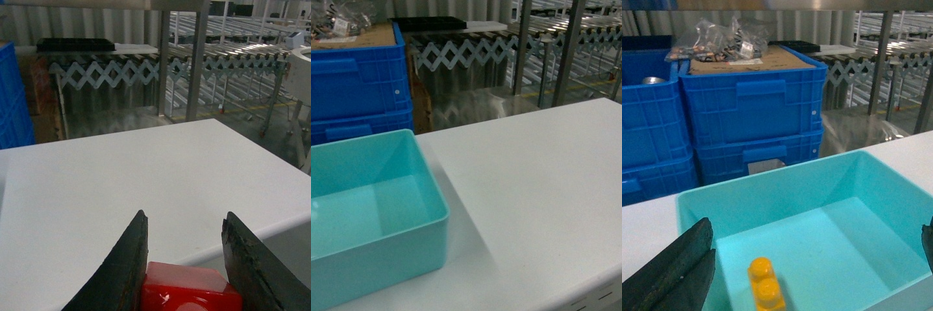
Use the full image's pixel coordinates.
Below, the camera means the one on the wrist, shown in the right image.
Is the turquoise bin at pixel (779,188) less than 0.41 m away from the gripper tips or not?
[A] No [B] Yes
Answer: [B] Yes
